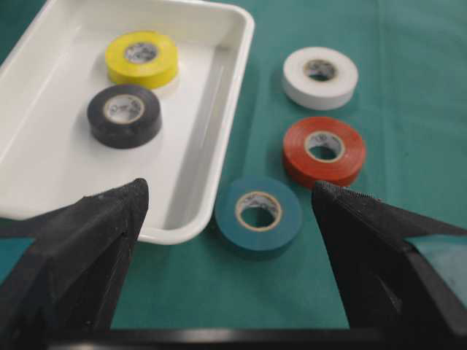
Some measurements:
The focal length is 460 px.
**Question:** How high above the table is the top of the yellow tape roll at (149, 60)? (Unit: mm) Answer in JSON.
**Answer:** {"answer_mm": 25}

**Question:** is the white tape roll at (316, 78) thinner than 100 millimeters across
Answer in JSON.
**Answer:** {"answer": true}

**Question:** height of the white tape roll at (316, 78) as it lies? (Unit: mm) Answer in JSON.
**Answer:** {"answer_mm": 19}

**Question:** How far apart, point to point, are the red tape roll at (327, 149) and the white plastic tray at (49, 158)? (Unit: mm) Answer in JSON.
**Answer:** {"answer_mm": 253}

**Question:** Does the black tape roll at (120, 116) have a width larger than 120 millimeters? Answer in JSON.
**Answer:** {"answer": false}

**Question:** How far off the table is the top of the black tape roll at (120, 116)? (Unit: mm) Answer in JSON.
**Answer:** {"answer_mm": 25}

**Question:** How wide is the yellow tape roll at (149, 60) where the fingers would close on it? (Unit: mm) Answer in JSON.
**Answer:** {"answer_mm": 71}

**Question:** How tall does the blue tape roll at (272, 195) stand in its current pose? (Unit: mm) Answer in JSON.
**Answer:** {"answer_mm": 20}

